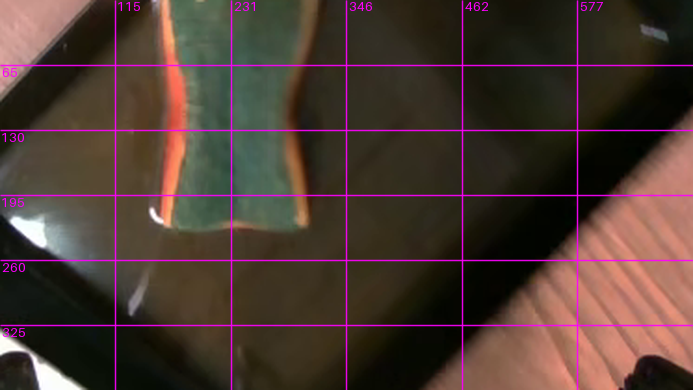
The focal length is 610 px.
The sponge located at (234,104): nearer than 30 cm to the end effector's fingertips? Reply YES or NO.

YES

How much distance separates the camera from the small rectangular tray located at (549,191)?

about 27.2 cm

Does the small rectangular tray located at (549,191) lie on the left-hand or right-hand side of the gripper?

right

